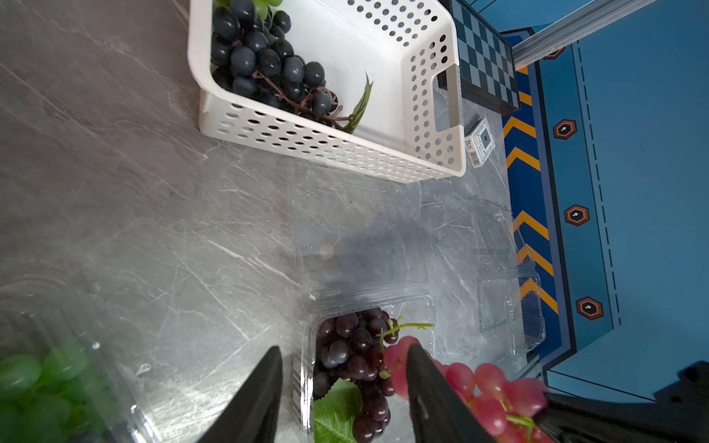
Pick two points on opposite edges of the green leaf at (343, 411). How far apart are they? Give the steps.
True size ≈ 4.1 cm
Opposite edges: (312, 411), (361, 411)
Size in the image = 361 - 312 = 49 px
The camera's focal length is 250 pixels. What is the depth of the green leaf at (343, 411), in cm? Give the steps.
Depth = focal length × true size / size in the image = 250 × 4.1 / 49 = 20.9 cm
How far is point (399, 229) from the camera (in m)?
0.347
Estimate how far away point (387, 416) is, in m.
0.215
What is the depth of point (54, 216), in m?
0.153
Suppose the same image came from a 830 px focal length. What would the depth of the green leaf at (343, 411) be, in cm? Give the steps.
Depth = focal length × true size / size in the image = 830 × 4.1 / 49 = 69.4 cm
